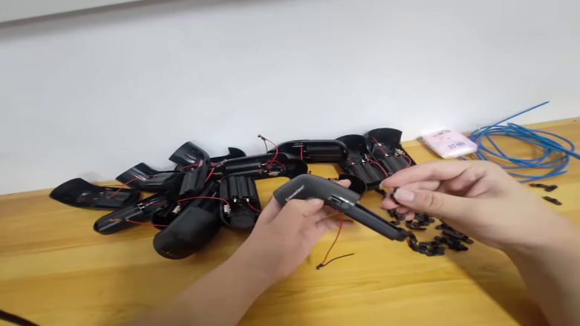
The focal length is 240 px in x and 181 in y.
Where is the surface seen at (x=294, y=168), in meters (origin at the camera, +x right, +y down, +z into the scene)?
(0.008, 0.014, 0.426)

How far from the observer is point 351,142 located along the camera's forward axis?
1.377 ft

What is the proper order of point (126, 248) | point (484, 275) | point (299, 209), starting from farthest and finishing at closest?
point (126, 248) → point (484, 275) → point (299, 209)

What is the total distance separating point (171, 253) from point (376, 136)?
404mm

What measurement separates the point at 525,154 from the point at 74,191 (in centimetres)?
78.1

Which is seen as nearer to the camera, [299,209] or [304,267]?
[299,209]

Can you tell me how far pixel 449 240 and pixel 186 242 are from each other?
330 millimetres

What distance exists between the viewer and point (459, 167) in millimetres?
195

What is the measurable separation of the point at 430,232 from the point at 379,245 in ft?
0.232

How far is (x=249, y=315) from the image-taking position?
0.754 feet

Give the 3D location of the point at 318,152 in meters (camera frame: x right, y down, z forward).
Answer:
(0.048, -0.022, 0.400)

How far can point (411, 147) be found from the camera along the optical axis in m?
0.445

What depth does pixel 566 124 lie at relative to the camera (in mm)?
439

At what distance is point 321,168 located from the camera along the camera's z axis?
16.57 inches

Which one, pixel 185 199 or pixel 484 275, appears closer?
pixel 484 275

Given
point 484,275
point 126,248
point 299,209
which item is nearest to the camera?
point 299,209

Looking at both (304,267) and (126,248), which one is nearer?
(304,267)

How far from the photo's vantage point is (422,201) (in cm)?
18.2

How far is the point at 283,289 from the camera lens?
0.252 metres

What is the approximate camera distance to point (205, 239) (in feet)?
1.009

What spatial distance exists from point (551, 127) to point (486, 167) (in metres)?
0.419

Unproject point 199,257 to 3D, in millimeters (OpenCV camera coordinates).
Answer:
(-124, 172, 310)

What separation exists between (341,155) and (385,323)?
290 mm
